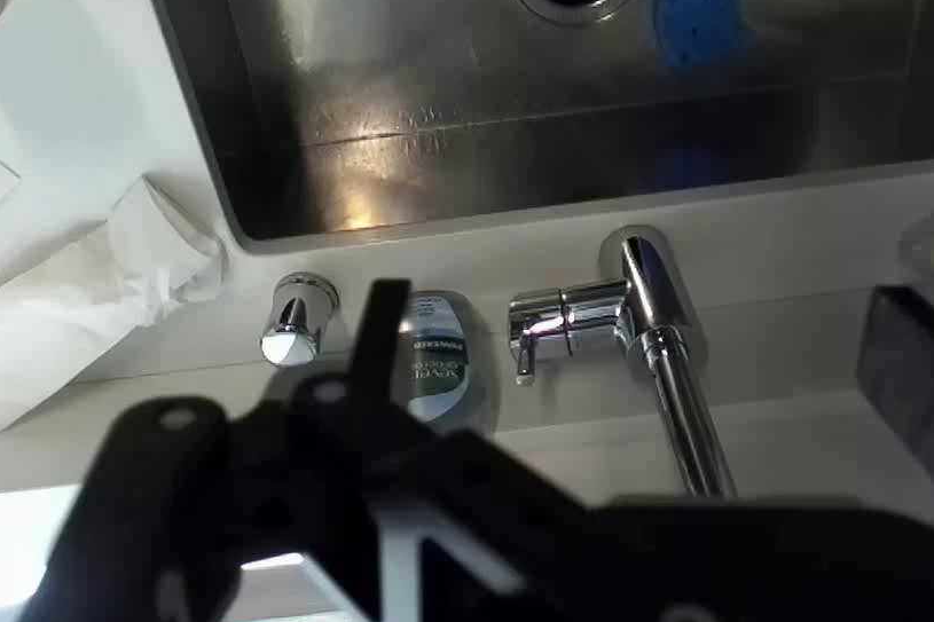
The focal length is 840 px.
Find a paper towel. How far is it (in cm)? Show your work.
Location: (143, 266)
Opposite edges: (41, 264), (106, 349)
Apparent span = √((106 - 41)² + (349 - 264)²) = 107 px
Actual span ≈ 7.4 cm
Distance = focal length · actual span / apparent span = 840 · 7.4 / 107 = 58.1 cm
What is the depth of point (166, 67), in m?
0.519
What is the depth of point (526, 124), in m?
0.739
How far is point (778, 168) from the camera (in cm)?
65.9
